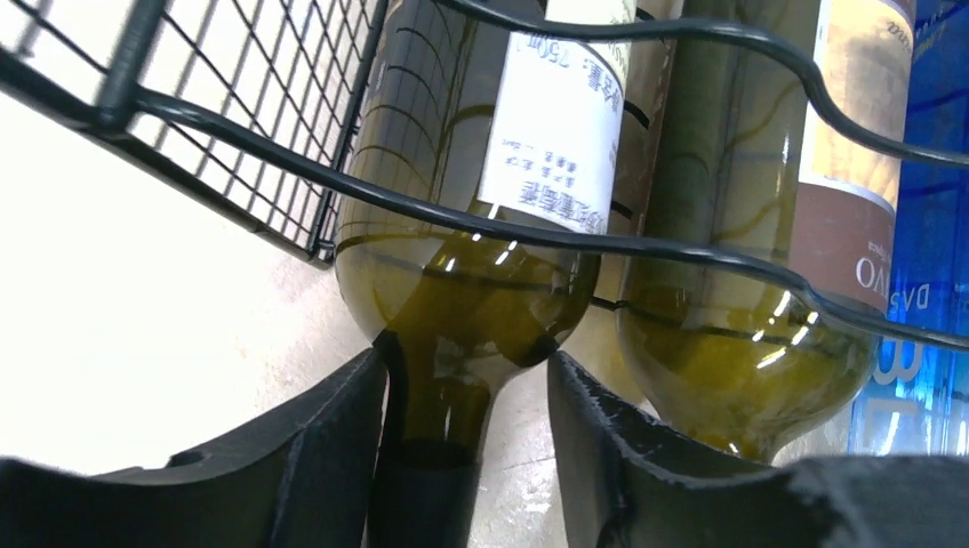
the wine bottle at pixel (480,285) left/right from fingers ... 5 mm right
